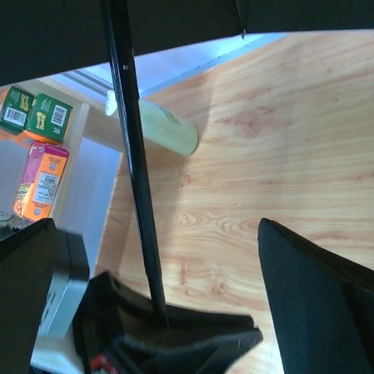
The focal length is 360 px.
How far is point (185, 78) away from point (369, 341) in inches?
30.79

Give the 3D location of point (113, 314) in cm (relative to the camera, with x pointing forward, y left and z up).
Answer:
(19.4, 4.1, -7.0)

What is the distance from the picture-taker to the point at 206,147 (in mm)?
681

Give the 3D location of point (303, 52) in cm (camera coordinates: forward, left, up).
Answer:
(57.5, -18.2, 21.1)

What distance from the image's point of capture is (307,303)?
101 millimetres

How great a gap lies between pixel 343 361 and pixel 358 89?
1.566 ft

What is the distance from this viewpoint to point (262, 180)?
0.562 metres

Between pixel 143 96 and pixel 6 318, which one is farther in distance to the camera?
pixel 143 96

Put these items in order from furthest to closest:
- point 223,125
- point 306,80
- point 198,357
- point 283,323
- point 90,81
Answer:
point 90,81, point 223,125, point 306,80, point 198,357, point 283,323

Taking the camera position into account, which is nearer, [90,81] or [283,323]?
[283,323]

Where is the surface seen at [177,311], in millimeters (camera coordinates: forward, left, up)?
(234, 7, -82)

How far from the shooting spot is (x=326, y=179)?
1.586 ft

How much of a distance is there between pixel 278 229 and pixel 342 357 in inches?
2.02

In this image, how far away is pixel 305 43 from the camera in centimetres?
57.7

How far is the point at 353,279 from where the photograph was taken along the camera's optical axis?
87mm

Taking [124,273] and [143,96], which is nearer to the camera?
[124,273]

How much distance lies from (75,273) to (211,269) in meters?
0.446

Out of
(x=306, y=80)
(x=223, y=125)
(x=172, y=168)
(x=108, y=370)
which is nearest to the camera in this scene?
(x=108, y=370)

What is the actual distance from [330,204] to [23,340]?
1.411ft

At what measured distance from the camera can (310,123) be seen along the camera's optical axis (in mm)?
528

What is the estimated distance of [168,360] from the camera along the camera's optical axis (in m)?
0.215

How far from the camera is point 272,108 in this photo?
1.936ft

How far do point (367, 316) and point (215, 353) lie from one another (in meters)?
0.181
